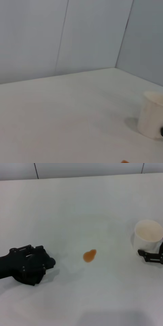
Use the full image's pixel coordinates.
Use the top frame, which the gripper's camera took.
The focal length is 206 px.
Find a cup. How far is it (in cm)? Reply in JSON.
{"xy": [152, 113], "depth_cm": 41.2}
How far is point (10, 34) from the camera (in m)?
0.467
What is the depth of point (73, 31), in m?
0.642
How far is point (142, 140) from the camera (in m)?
0.415
